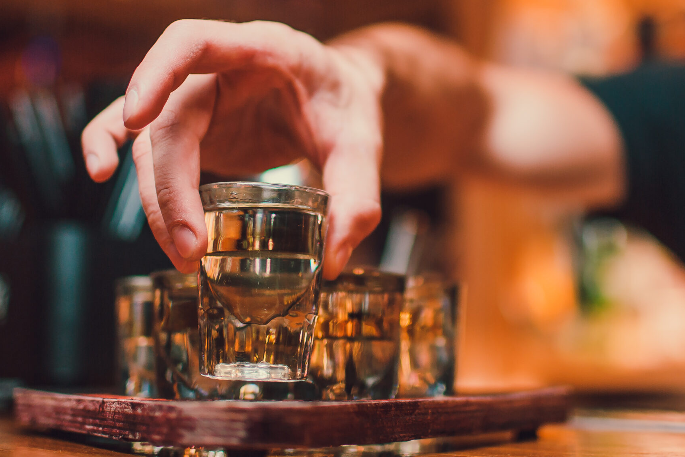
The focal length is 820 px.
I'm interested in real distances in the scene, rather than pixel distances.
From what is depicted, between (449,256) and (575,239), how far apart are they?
34 cm

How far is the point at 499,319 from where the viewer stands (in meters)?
2.09

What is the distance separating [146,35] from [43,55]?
10.9 inches

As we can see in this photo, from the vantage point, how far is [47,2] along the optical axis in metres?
1.95

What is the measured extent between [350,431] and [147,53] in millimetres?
226

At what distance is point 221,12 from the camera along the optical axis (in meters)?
2.28

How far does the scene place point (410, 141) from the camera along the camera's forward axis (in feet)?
3.26

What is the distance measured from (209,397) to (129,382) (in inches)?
4.1

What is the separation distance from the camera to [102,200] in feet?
2.77

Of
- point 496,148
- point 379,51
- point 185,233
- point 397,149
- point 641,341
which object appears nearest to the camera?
point 185,233

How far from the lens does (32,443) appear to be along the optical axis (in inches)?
18.3

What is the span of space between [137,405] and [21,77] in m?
1.79

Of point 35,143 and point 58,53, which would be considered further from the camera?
point 58,53

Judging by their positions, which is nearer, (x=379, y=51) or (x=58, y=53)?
(x=379, y=51)

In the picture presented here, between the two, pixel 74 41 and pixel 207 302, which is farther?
pixel 74 41

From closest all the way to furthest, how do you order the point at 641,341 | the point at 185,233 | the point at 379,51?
the point at 185,233 → the point at 379,51 → the point at 641,341

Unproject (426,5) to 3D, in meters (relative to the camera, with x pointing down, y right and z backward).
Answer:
(-0.72, 0.27, -2.64)

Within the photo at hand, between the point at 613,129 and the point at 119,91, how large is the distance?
93 centimetres

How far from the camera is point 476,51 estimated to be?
213 centimetres

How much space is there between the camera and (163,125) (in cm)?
46

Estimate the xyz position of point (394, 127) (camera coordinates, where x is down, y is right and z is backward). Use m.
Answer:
(-0.11, 0.06, -0.92)

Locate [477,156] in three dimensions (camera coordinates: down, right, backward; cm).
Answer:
(-11, 20, -123)

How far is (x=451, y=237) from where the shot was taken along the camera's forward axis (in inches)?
90.3
